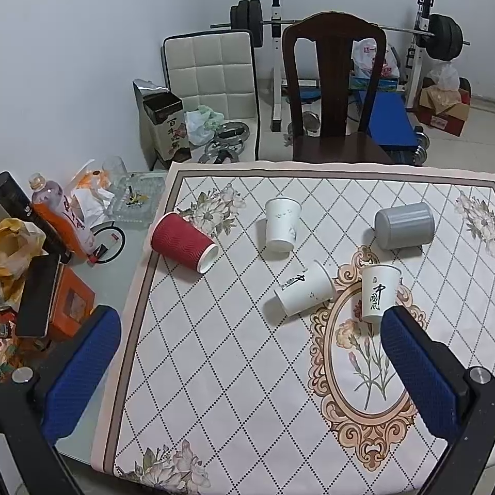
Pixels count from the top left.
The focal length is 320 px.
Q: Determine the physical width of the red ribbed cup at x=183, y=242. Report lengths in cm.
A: approximately 7.4 centimeters
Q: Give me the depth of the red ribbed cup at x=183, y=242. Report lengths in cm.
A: approximately 55.6 centimeters
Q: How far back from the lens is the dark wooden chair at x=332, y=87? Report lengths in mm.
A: approximately 1174 millimeters
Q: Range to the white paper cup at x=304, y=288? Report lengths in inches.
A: approximately 19.3 inches
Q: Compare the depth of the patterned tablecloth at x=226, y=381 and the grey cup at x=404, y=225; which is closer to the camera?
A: the patterned tablecloth
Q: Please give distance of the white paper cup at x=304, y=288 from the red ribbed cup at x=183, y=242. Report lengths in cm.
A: approximately 22.7 centimeters
